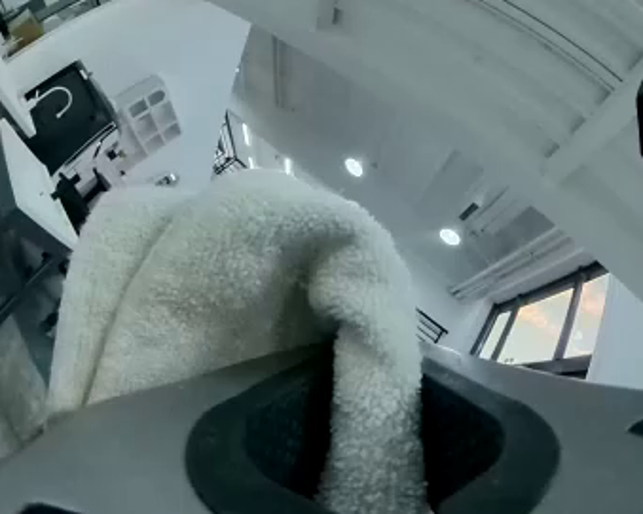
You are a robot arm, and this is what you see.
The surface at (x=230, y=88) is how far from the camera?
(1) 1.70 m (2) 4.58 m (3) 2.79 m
2
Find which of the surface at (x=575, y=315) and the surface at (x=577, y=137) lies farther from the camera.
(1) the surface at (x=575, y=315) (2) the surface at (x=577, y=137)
1
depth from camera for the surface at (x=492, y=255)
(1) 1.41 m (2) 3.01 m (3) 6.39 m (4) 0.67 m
3
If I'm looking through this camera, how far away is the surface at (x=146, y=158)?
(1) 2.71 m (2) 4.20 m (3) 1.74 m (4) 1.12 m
2
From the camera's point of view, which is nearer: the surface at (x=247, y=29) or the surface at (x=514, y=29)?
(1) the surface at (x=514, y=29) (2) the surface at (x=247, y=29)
1
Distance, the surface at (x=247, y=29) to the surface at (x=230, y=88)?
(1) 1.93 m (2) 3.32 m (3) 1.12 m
3
